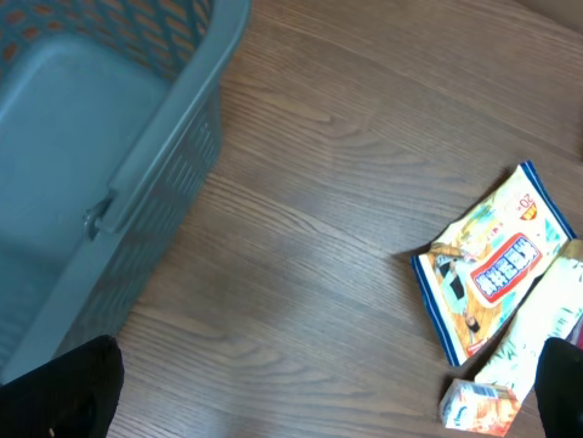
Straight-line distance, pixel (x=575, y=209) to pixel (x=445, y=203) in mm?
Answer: 176
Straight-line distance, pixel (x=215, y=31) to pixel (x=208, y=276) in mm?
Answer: 310
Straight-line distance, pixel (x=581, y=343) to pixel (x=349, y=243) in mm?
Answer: 292
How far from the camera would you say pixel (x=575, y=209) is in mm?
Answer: 479
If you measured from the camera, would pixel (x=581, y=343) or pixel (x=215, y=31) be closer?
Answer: pixel (x=215, y=31)
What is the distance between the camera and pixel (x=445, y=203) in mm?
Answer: 474
